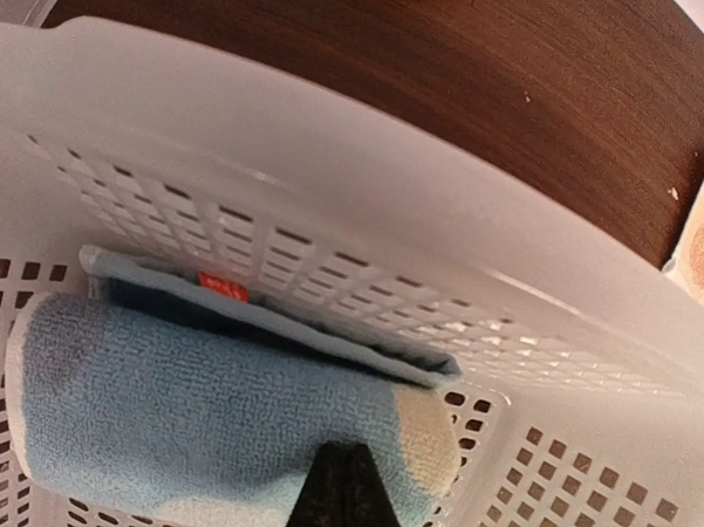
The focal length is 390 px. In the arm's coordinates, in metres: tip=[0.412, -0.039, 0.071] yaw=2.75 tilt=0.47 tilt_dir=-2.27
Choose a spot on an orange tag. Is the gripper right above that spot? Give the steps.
Orange tag: pixel (231, 289)
Where the gripper would land: (320, 391)
Offset right in the image ~ -0.028 m
Offset up in the image ~ 0.045 m
Image right, in the arm's axes = (cos(yaw), sin(yaw)) = (cos(2.75), sin(2.75)) = (-0.924, 0.382)
Image up, in the arm's axes = (-sin(yaw), cos(yaw)) = (-0.382, -0.924)
Move = offset right * image right + offset up * image up = -0.028 * (-0.924, 0.382) + 0.045 * (-0.382, -0.924) = (0.009, -0.052) m
Goal = tip + move = (0.412, -0.039) + (0.009, -0.052) = (0.421, -0.091) m
Distance to move = sqrt(0.009**2 + (-0.052)**2) = 0.053 m
Lined up (within 0.02 m)? 0.053 >= 0.02, so no
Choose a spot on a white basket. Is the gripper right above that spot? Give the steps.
White basket: pixel (207, 161)
Where the gripper would land: (320, 391)
Offset right in the image ~ -0.024 m
Offset up in the image ~ 0.065 m
Image right, in the arm's axes = (cos(yaw), sin(yaw)) = (cos(2.75), sin(2.75)) = (-0.924, 0.382)
Image up, in the arm's axes = (-sin(yaw), cos(yaw)) = (-0.382, -0.924)
Move = offset right * image right + offset up * image up = -0.024 * (-0.924, 0.382) + 0.065 * (-0.382, -0.924) = (-0.003, -0.069) m
Goal = tip + move = (0.412, -0.039) + (-0.003, -0.069) = (0.409, -0.108) m
Distance to move = sqrt((-0.003)**2 + (-0.069)**2) = 0.069 m
Lined up (within 0.02 m)? 0.069 >= 0.02, so no
